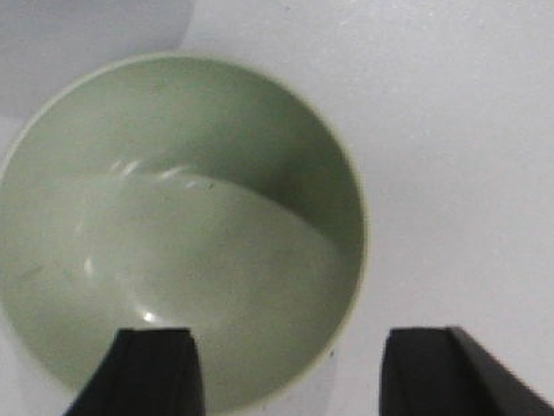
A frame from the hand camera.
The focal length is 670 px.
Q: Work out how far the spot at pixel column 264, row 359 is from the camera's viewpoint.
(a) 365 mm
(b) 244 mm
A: (b)
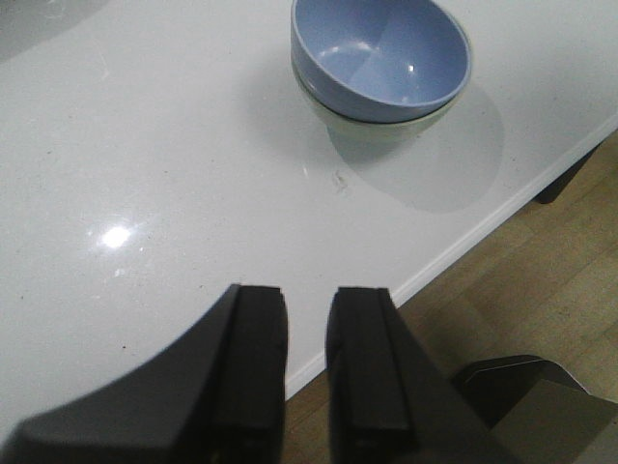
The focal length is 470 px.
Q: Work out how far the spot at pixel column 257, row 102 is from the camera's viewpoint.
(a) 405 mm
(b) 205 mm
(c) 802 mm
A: (a)
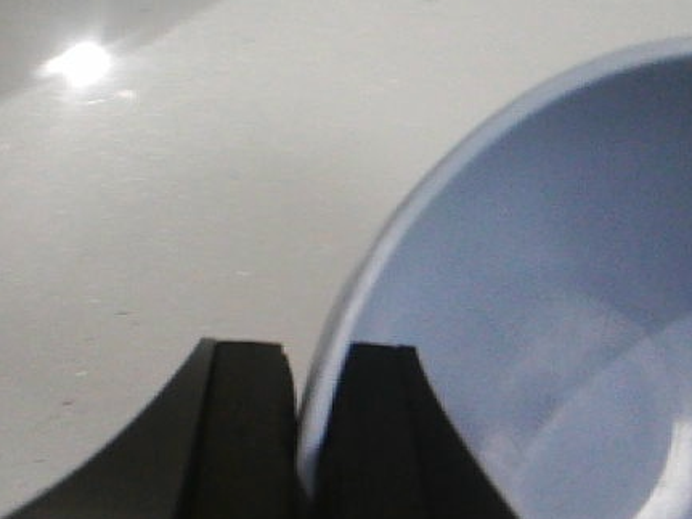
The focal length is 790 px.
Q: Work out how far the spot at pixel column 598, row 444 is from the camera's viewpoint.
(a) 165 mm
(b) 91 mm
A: (a)
